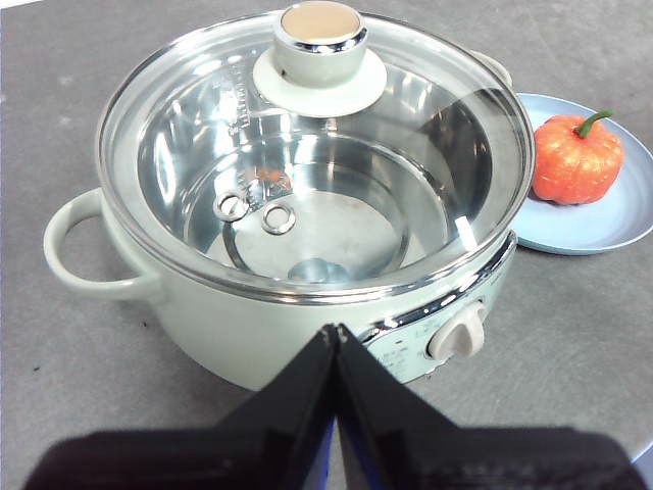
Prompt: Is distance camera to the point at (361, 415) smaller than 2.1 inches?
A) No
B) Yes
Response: A) No

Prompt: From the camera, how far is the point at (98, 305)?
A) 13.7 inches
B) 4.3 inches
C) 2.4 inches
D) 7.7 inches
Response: A) 13.7 inches

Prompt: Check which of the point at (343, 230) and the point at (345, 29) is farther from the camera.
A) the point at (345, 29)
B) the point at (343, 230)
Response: B) the point at (343, 230)

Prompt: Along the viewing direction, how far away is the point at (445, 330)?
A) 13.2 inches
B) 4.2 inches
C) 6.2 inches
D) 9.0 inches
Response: D) 9.0 inches

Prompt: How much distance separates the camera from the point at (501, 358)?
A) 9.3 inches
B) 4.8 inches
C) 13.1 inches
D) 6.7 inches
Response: C) 13.1 inches

